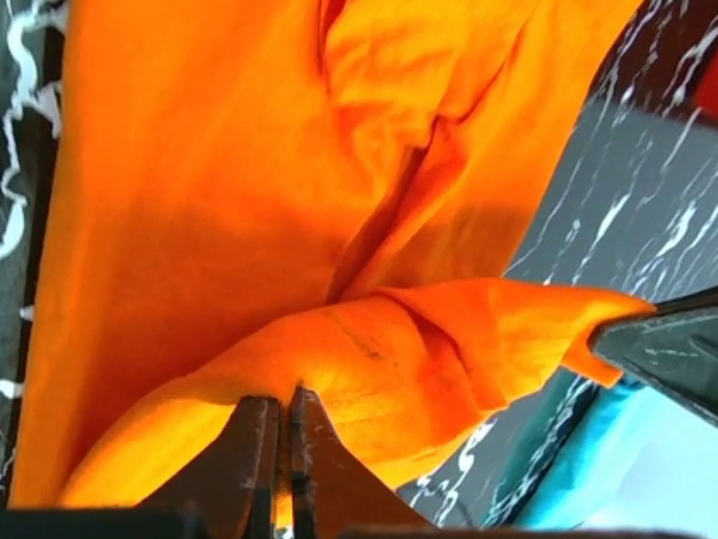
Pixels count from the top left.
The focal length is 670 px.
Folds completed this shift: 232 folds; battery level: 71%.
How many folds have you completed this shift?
I have completed 232 folds this shift.
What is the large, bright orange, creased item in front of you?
A piece of cloth
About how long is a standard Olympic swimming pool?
A standard Olympic swimming pool is 50 metres long.
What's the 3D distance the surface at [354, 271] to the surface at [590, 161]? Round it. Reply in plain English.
I get 16 cm.
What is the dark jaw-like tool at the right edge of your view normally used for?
Gripping and holding things
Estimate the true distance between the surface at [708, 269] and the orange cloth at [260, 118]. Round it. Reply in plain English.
I'd say 53 cm.
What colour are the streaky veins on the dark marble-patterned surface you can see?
White
